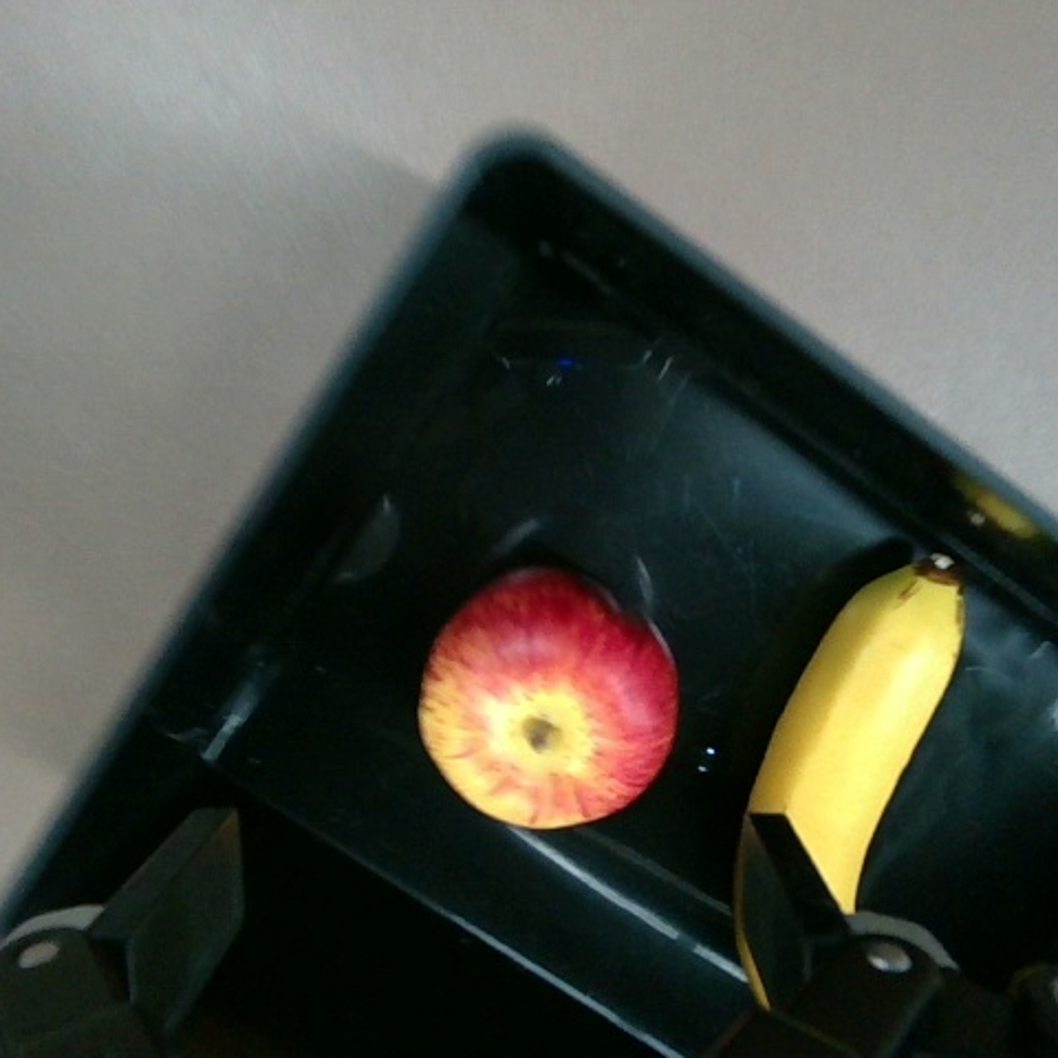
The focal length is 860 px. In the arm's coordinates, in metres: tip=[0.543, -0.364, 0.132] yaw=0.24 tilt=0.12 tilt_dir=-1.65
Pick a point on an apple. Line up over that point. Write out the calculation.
Apple: at (549, 693)
Spot straight below the gripper: (516, 717)
Error right in the picture ~ 0.009 m
Error up in the picture ~ 0.007 m
Picture right, in the arm's axes = (cos(yaw), sin(yaw)) = (cos(0.24), sin(0.24)) = (0.971, 0.238)
Picture up, in the arm's axes = (-sin(yaw), cos(yaw)) = (-0.238, 0.971)
Move = error right * picture right + error up * picture up = 0.009 * (0.971, 0.238) + 0.007 * (-0.238, 0.971) = (0.007, 0.009) m
New position = tip + move = (0.543, -0.364) + (0.007, 0.009) = (0.550, -0.355) m
Length of the move = sqrt(0.007**2 + 0.009**2) = 0.011 m
Already lined up (within 0.02 m)? 0.011 < 0.02, so yes
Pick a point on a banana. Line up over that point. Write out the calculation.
Banana: at (862, 704)
Spot straight below the gripper: (516, 717)
Error right in the picture ~ 0.102 m
Error up in the picture ~ -0.008 m
Picture right, in the arm's axes = (cos(yaw), sin(yaw)) = (cos(0.24), sin(0.24)) = (0.971, 0.238)
Picture up, in the arm's axes = (-sin(yaw), cos(yaw)) = (-0.238, 0.971)
Move = error right * picture right + error up * picture up = 0.102 * (0.971, 0.238) + (-0.008) * (-0.238, 0.971) = (0.101, 0.017) m
New position = tip + move = (0.543, -0.364) + (0.101, 0.017) = (0.644, -0.347) m
Length of the move = sqrt(0.101**2 + 0.017**2) = 0.102 m
Already lined up (within 0.02 m)? 0.102 >= 0.02, so no
